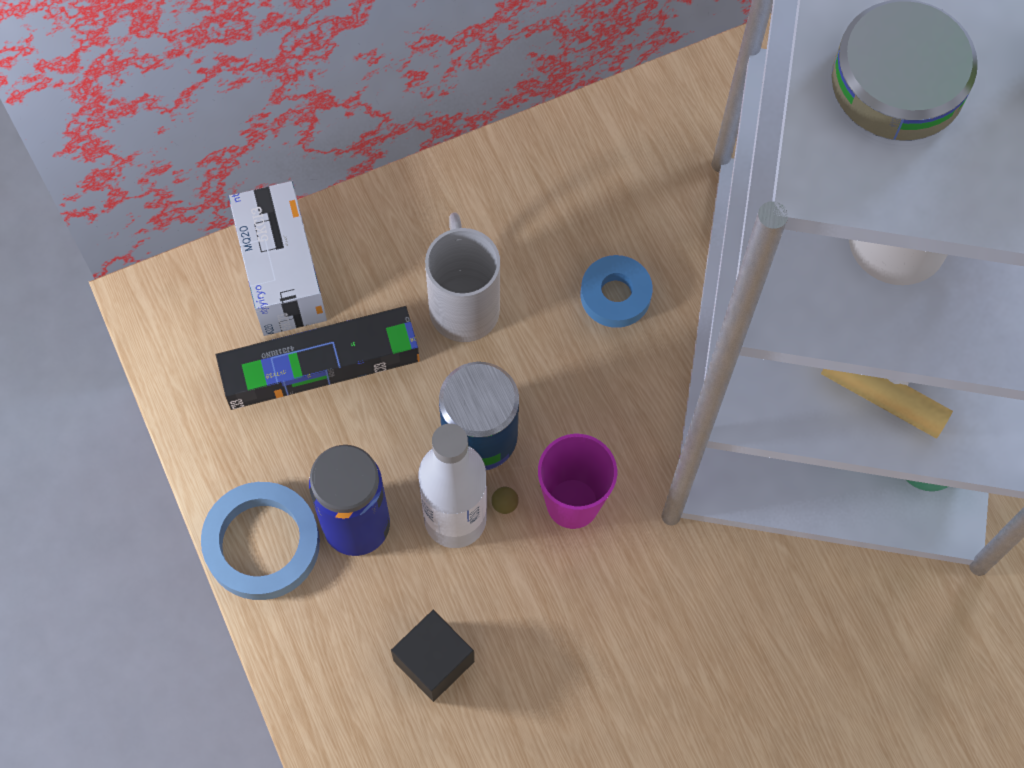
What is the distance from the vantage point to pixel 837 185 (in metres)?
1.075

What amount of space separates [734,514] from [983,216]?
2.102 ft

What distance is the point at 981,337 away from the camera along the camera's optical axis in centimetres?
127.0

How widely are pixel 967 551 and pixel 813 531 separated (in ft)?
0.480

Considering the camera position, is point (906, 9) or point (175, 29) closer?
point (906, 9)

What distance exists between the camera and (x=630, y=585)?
5.429ft

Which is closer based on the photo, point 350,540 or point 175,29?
point 350,540

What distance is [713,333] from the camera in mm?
1499

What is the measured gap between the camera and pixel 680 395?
67.85 inches

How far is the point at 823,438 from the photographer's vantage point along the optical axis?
4.810 ft

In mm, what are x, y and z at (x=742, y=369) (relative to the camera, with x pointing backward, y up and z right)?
(-1487, 12, 197)

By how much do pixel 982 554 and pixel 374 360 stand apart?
604 mm

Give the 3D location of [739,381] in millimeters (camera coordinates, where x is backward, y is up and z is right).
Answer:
(-1484, 2, 194)

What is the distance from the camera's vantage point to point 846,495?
167.1 centimetres

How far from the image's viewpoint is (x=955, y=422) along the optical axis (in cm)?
147.2

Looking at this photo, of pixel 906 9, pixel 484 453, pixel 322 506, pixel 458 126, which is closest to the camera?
pixel 906 9

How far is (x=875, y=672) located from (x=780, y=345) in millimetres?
490

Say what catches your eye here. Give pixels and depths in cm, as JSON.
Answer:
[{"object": "cube", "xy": [433, 655], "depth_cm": 157.5}]
